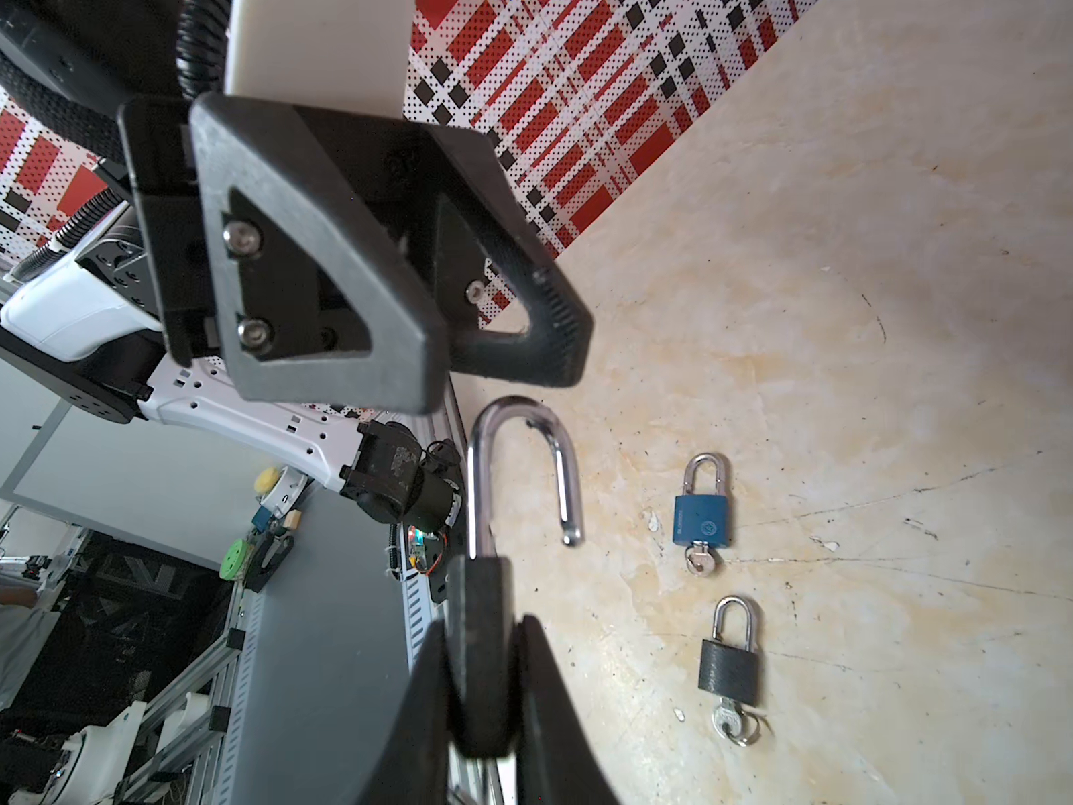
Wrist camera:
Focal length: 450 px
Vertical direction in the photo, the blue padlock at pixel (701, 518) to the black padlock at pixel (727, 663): down.
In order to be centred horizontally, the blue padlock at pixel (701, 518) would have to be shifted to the left.
